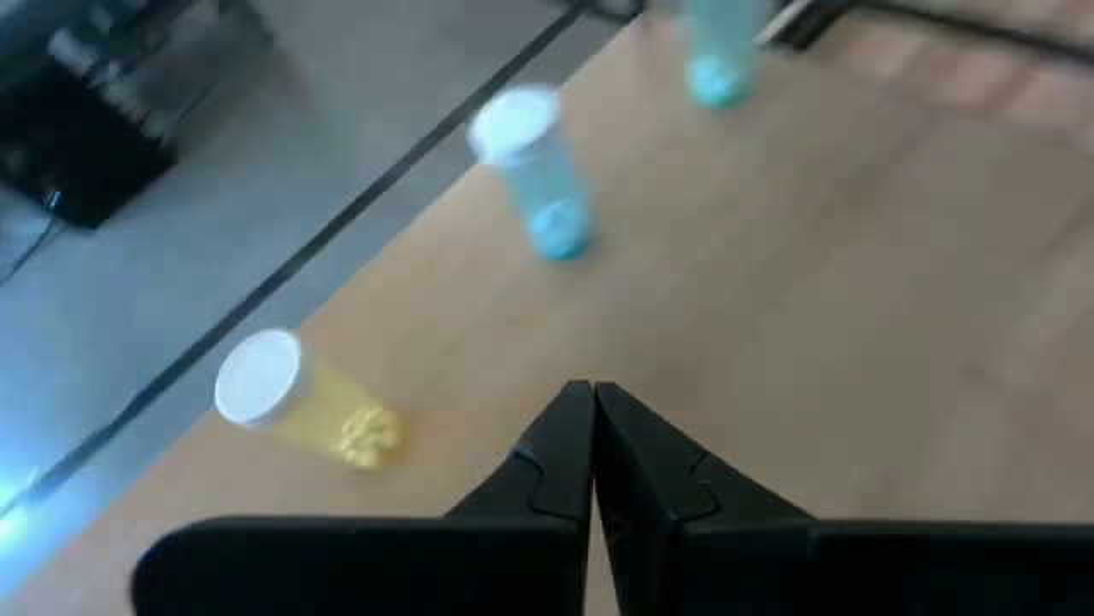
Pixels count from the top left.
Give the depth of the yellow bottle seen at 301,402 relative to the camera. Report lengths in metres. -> 0.152 meters
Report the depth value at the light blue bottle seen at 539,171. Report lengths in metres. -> 0.175 meters
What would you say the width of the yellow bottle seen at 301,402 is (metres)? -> 0.026 meters
